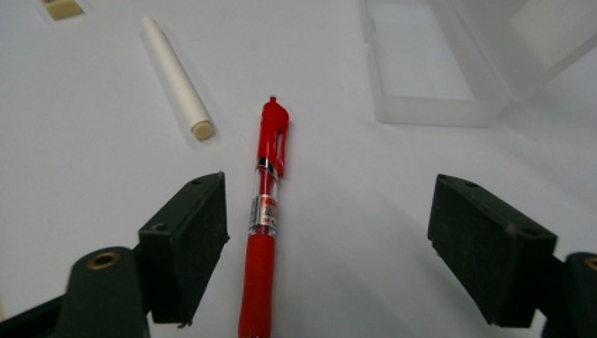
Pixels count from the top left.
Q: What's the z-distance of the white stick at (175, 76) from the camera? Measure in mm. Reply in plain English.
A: Its depth is about 199 mm.
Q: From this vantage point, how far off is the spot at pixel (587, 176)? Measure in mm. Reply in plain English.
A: Depth: 158 mm.
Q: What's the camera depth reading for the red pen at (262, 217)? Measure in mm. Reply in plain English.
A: The depth is 131 mm.
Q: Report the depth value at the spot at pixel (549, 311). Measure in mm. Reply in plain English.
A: Roughly 65 mm.
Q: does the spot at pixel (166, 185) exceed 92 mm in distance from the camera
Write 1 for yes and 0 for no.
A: 1
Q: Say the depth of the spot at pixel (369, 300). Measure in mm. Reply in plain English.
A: Somewhere near 121 mm.
